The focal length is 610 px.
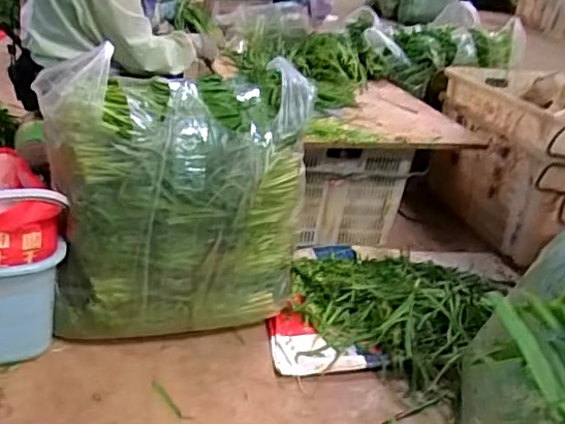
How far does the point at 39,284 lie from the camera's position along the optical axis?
117.5cm

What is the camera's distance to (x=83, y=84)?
1.11 meters

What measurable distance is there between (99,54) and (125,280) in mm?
455

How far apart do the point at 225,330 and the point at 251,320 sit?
83 mm

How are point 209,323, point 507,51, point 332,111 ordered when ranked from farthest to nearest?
point 507,51, point 332,111, point 209,323

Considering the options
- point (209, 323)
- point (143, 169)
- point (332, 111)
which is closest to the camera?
point (143, 169)

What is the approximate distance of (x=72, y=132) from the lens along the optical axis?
1.10m

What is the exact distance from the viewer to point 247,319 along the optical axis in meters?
1.35

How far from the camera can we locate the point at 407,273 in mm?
1519

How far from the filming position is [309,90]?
119.3cm

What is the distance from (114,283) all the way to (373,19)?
4.369 ft

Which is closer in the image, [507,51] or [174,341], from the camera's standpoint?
[174,341]

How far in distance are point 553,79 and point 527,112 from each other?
0.33 m

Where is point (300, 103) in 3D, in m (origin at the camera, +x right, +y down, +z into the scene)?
(0.033, -0.211, 1.199)

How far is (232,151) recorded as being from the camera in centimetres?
115.1

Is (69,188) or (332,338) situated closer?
(69,188)

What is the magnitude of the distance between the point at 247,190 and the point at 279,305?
1.130 feet

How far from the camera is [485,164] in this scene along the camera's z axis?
184.5cm

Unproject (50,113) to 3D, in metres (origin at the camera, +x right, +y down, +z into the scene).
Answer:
(-0.442, -0.188, 1.128)

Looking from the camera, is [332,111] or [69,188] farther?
[332,111]

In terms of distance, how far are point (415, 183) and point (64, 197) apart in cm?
129.5

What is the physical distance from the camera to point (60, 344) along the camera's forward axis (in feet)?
4.26

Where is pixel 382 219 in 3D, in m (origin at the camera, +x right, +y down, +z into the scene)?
(0.277, 0.022, 1.727)
